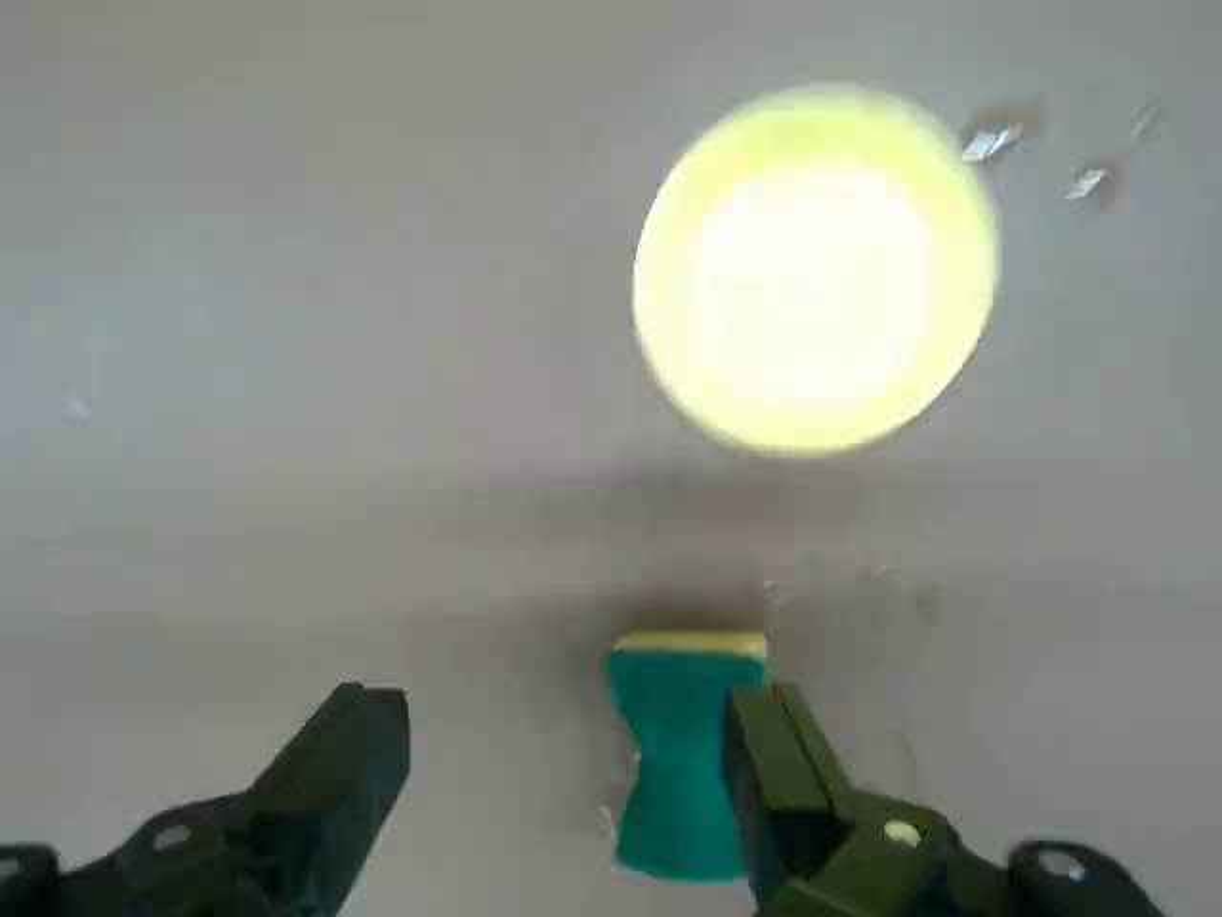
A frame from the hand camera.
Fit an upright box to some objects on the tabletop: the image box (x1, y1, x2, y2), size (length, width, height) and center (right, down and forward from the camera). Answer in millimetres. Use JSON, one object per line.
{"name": "yellow round plate", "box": [634, 86, 999, 455], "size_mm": [120, 114, 47], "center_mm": [72, -65, 269]}

